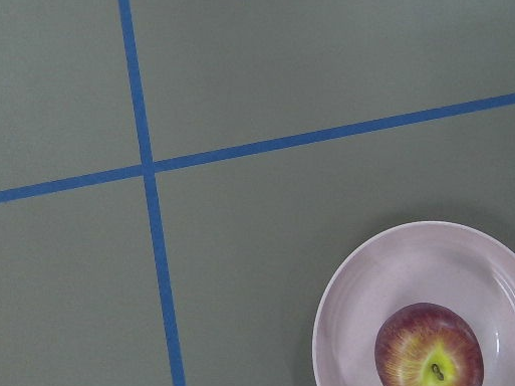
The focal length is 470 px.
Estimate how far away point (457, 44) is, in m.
0.450
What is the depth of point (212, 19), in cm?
44.4
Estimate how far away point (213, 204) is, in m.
0.412
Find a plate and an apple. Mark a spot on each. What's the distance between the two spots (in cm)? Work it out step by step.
Plate: at (448, 264), depth ≈ 40.6 cm
Apple: at (430, 367), depth ≈ 32.6 cm
Offset across the image ≈ 6.6 cm
Depth offset = 40.6 − 32.6 = 8.0 cm
Total distance = √(offset across the image² + depth offset²) = √(6.6² + 8.0²) = 10.4 cm
